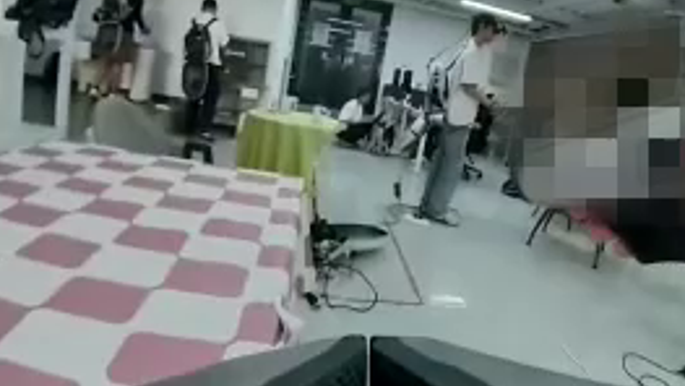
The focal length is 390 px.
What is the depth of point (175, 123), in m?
4.505
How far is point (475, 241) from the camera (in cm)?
284.7
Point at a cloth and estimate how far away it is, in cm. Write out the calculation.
Position in the image: (277, 144)
Edges: (239, 131), (323, 152)
Size in pixels = √((323 - 239)² + (152 - 131)²) = 87 px
Actual size ≈ 49.4 cm
Depth = focal length × actual size / size in pixels = 390 × 49.4 / 87 = 221.4 cm
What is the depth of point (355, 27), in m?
5.090
